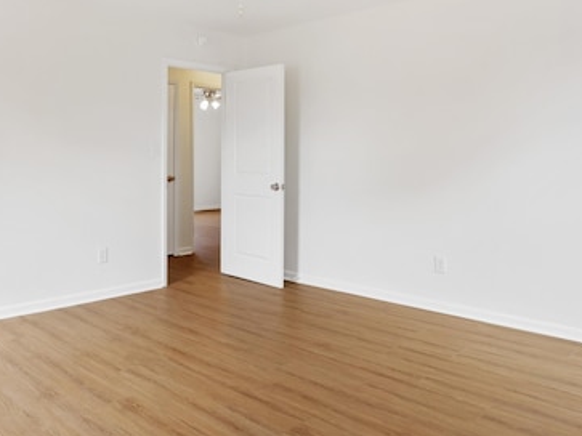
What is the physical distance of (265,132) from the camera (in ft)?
16.7

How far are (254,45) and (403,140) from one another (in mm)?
2020

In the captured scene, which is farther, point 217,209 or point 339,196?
point 217,209

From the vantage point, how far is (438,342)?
11.9 feet

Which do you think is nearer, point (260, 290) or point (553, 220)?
point (553, 220)

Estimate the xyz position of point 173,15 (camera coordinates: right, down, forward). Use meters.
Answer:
(-1.04, -1.79, 4.63)

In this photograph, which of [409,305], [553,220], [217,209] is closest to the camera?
[553,220]

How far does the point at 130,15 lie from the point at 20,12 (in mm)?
954

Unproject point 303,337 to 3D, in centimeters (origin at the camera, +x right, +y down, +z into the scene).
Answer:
(8, 81, 364)

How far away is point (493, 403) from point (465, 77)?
2449 mm

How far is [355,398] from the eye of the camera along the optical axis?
2722mm

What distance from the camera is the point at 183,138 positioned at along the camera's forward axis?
22.3 feet

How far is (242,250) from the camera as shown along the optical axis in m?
5.42

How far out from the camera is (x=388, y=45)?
4566 mm

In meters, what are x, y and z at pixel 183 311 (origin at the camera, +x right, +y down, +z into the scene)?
(-0.86, 0.74, 4.16)

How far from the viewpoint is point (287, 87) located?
17.4 feet

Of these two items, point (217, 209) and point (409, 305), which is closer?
point (409, 305)

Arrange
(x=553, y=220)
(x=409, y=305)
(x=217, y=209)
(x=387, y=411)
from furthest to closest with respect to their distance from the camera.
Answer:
(x=217, y=209) → (x=409, y=305) → (x=553, y=220) → (x=387, y=411)

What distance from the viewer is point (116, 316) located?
3.98 metres

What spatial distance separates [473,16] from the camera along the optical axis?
4097 mm

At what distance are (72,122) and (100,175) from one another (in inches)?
19.6

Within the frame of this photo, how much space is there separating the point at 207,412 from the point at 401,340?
162 cm

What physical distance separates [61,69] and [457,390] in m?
3.60
